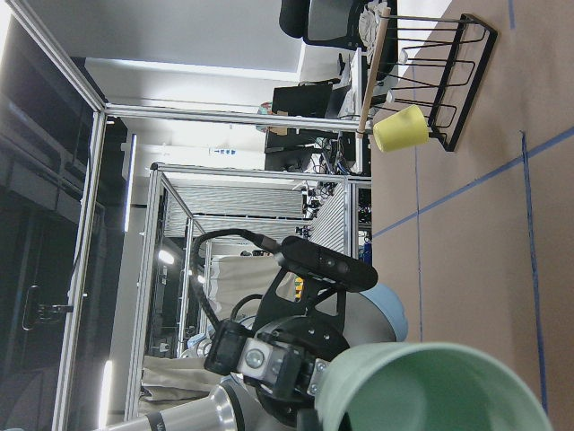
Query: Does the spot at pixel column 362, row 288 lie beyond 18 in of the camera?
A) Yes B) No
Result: B
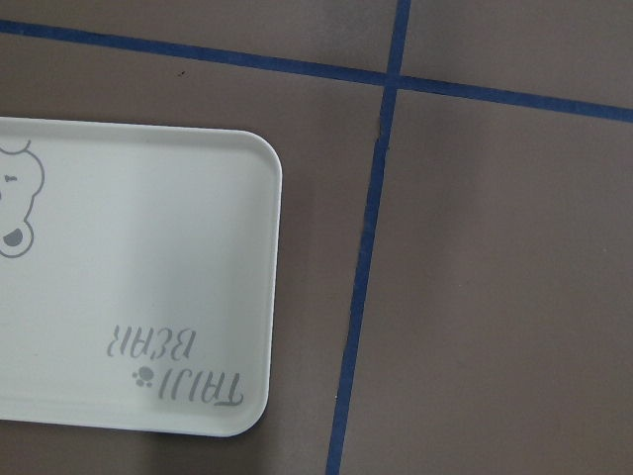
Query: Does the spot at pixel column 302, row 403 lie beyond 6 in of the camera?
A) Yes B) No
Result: A
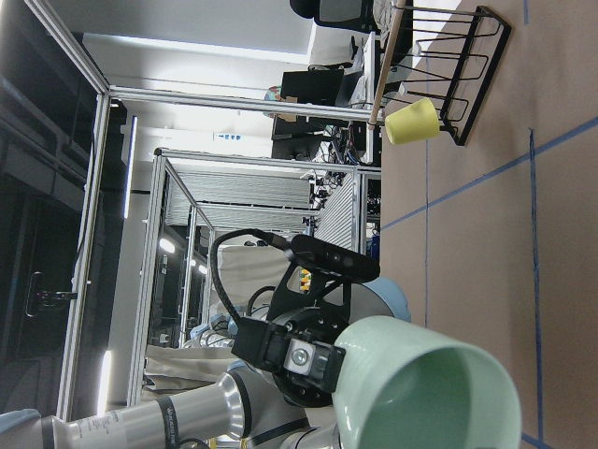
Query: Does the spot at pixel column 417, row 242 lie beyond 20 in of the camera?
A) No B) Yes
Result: B
